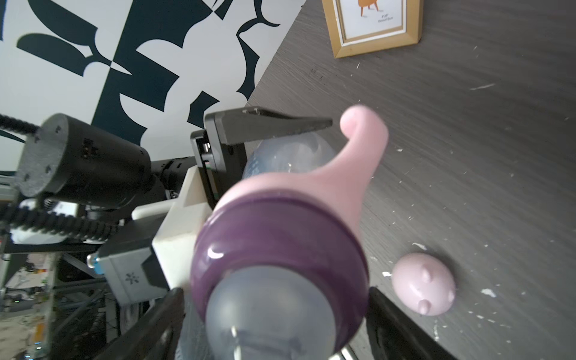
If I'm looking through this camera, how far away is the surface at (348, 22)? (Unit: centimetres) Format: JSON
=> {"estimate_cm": 35.1}
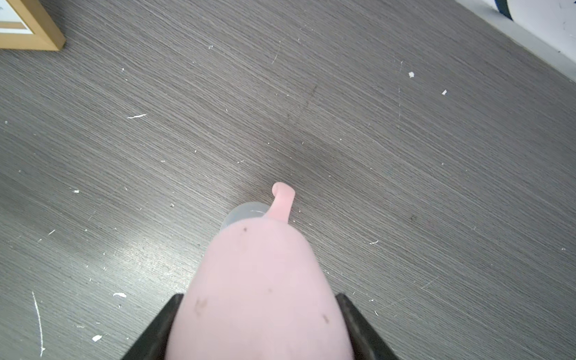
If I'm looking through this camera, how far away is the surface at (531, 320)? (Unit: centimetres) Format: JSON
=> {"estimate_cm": 35.9}
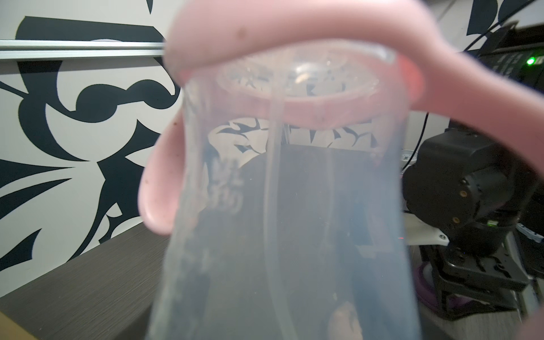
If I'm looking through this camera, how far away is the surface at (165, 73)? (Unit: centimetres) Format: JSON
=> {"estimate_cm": 55.8}
